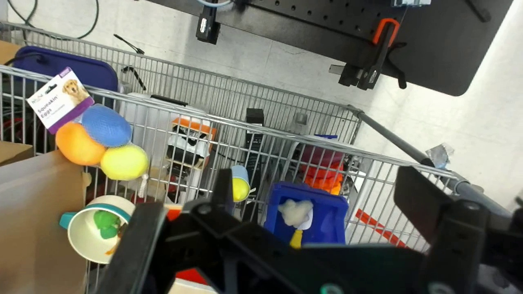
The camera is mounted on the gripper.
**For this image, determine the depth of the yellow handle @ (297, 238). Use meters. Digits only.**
0.619

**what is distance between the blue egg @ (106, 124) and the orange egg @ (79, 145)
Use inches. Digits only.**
2.4

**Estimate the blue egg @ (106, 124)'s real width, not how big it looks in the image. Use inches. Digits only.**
2.3

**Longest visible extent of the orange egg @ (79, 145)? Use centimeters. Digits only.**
8.6

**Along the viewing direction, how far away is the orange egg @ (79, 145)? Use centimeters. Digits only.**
50.9

